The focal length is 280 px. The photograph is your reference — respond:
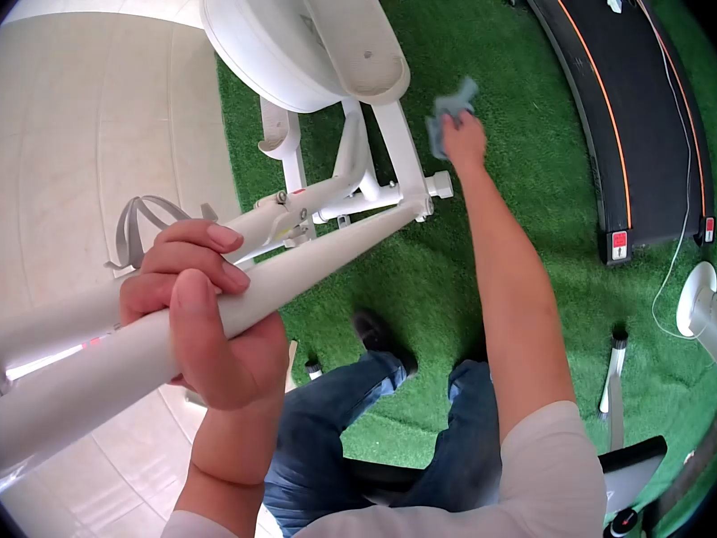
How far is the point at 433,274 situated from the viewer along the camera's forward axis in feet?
2.476

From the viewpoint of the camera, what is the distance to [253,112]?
88.4 centimetres

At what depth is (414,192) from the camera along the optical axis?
0.502m

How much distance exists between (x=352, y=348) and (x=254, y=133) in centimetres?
88.3

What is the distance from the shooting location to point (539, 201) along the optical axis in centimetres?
58.2

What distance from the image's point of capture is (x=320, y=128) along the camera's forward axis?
784 mm

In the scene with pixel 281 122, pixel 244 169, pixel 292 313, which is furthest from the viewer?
pixel 292 313

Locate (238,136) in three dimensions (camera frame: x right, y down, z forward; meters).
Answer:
(-0.484, -0.536, 0.946)

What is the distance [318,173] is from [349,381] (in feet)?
2.040

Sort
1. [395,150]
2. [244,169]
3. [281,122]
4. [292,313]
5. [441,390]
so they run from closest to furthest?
[395,150] → [281,122] → [441,390] → [244,169] → [292,313]

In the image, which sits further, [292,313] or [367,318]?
[292,313]

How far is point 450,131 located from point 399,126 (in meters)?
0.100

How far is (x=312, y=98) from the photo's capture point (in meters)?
0.486

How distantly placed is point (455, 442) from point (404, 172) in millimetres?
481

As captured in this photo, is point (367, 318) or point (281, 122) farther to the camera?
point (367, 318)

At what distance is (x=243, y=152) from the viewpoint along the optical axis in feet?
3.131

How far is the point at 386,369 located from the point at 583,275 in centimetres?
60.8

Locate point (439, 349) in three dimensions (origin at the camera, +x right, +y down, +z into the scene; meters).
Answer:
(0.253, 0.253, 0.813)

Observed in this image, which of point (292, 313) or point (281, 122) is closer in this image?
point (281, 122)

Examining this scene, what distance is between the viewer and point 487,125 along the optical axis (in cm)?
58.8

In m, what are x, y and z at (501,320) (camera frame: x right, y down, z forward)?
(0.161, 0.058, 0.277)

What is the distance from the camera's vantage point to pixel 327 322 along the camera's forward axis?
0.998 meters

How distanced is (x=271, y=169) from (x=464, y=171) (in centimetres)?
73.5
